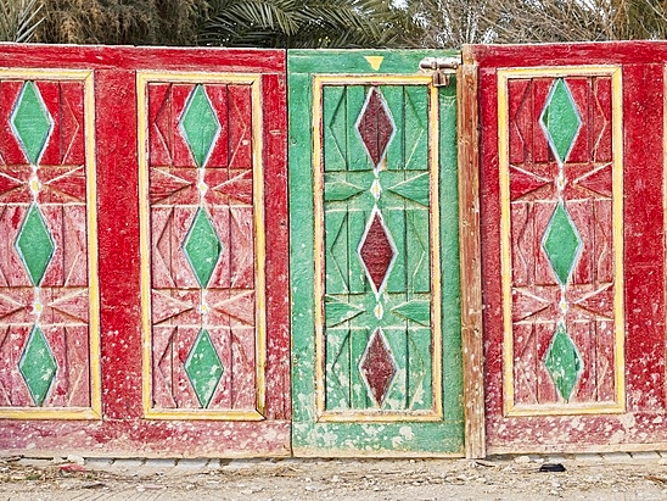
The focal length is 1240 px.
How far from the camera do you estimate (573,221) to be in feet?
17.7

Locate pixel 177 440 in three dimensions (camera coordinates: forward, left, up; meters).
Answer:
(5.53, 0.69, -0.84)

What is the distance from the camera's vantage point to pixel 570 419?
5.45m

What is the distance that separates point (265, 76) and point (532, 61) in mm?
1158

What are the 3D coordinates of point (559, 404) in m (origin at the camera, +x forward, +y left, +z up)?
(5.45, -1.00, -0.68)

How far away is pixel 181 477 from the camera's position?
531 cm

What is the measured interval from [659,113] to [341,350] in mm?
1739

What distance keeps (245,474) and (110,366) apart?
2.53ft

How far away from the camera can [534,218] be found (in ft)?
17.7

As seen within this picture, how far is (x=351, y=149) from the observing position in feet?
17.7

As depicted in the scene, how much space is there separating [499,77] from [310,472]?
1.90m

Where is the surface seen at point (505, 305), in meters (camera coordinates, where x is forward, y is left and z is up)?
(5.42, -0.76, -0.24)

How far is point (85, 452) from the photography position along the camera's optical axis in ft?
18.2

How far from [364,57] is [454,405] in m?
1.57

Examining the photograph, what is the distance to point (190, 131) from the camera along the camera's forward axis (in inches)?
213

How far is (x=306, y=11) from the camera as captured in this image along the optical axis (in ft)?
45.6

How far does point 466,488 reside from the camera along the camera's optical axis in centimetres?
501

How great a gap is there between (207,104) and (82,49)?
59 cm
